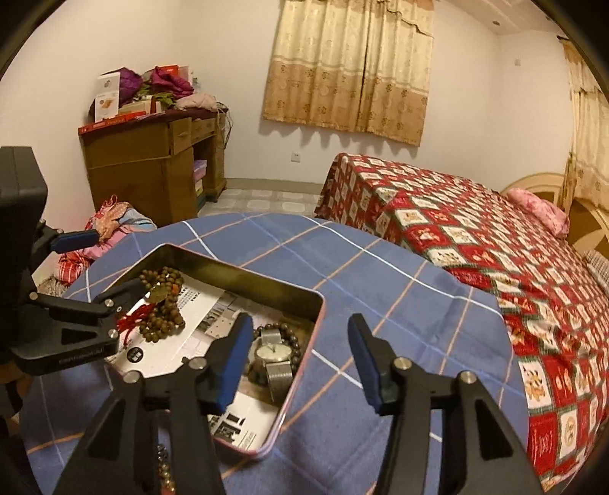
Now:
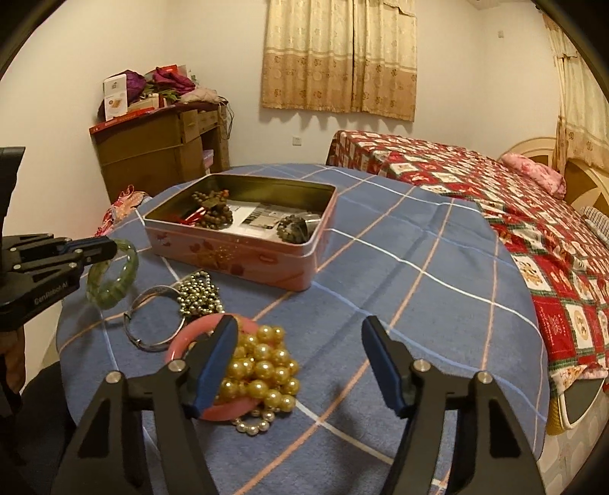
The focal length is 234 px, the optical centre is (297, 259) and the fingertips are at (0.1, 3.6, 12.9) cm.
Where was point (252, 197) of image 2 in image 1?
[216, 277]
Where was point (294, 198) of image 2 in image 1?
[270, 289]
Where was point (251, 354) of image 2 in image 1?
out of view
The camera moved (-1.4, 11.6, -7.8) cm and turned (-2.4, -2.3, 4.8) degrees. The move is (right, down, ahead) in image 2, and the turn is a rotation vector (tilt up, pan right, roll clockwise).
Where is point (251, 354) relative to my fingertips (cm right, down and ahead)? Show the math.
Same point in image 1: out of view, so can't triangulate
Depth by eye ≈ 12.3 cm
Right of the camera ≈ -2.6 cm
Down from the camera ≈ 5.3 cm
From the fingertips = (right, down, depth) − fingertips = (-2.6, 5.3, 12.3) − (0.1, 3.6, 12.9) = (-2.7, 1.7, -0.6) cm
Between the fingers? maybe
